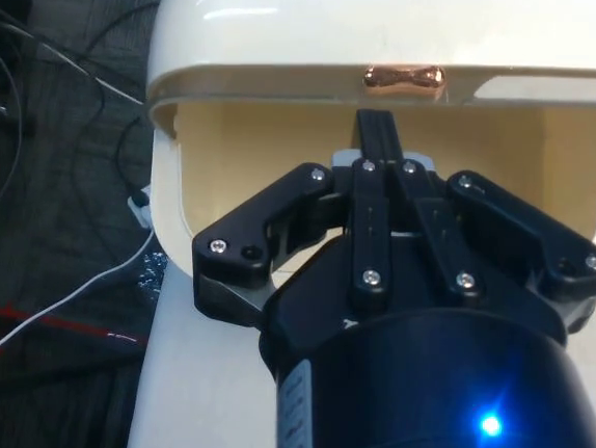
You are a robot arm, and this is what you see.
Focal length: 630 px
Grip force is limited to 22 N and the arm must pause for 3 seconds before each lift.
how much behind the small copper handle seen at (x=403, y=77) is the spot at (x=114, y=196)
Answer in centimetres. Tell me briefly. 110.6 cm more distance.
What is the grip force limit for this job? 22 N
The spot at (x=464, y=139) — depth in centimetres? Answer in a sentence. Its depth is about 60.1 cm.
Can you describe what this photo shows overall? A black robot gripper with a glowing blue light is reaching into the opening of a cream-coloured box with a rounded lid and a shiny copper handle. The box sits on a pale surface. To the left is a dark floor with cables and a red line on it.
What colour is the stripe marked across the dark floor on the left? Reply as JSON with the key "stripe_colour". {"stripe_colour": "red"}
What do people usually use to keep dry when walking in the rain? An umbrella or raincoat
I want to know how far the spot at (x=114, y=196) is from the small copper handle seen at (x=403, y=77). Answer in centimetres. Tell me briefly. Roughly 120.4 cm.
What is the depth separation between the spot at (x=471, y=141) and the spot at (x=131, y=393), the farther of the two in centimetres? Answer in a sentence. The gap is 77.4 cm.
